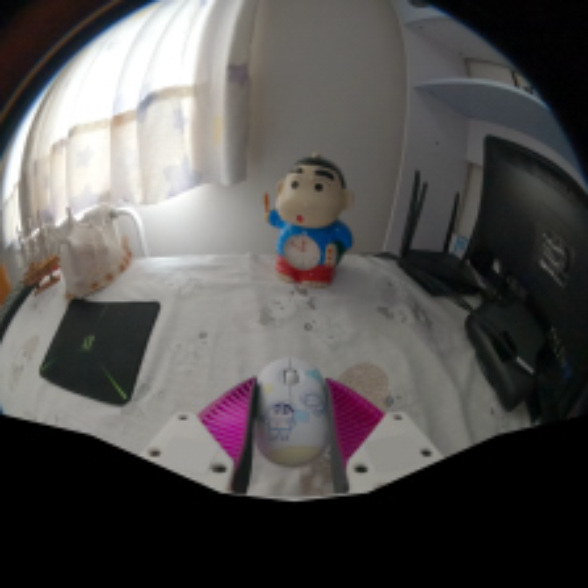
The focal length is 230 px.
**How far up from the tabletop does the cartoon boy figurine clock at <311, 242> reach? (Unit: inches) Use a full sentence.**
In this pose, the height of the cartoon boy figurine clock at <311, 242> is 8.2 inches.

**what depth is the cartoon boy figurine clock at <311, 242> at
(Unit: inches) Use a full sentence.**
The cartoon boy figurine clock at <311, 242> is at a depth of 14.5 inches.

